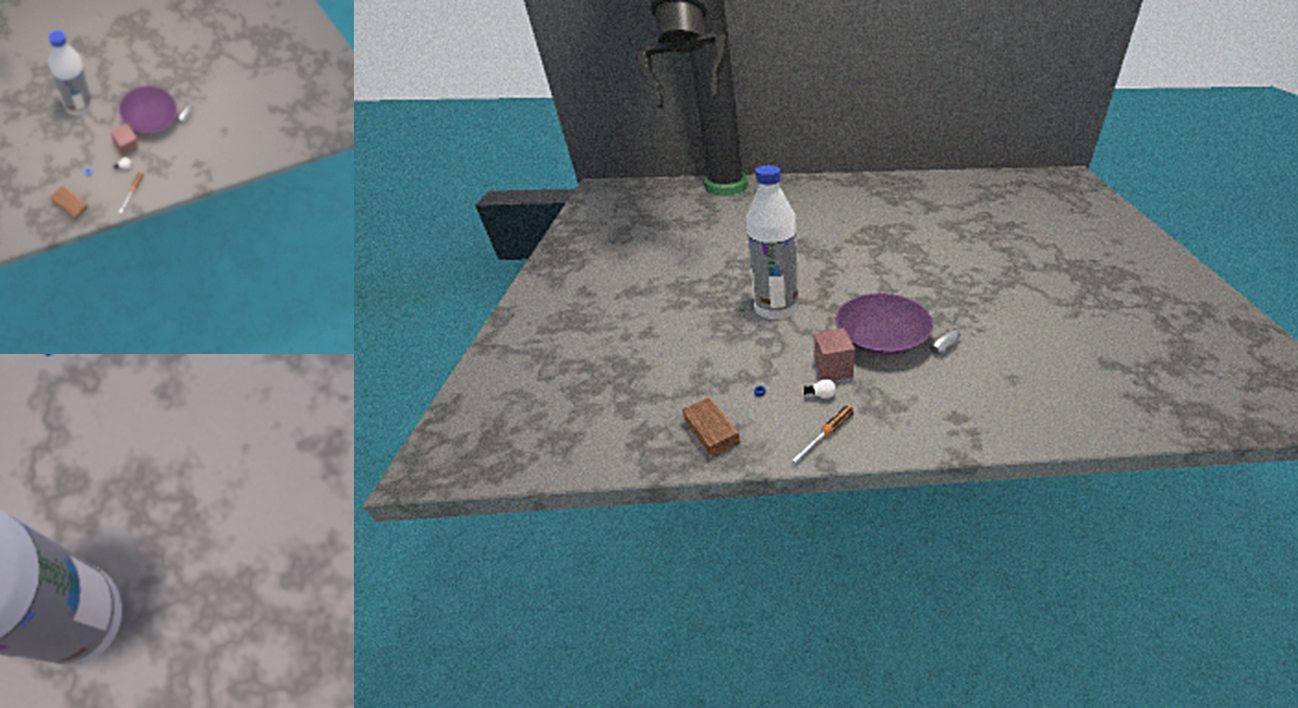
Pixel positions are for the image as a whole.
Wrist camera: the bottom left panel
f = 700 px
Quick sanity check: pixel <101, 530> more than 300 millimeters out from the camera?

Yep

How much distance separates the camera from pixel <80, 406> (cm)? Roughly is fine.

47 centimeters

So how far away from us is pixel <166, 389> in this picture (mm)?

454 millimeters

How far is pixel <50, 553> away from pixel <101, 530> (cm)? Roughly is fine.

11 centimeters

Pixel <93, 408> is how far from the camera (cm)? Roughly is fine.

46 centimeters

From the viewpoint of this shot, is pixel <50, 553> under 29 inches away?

Yep

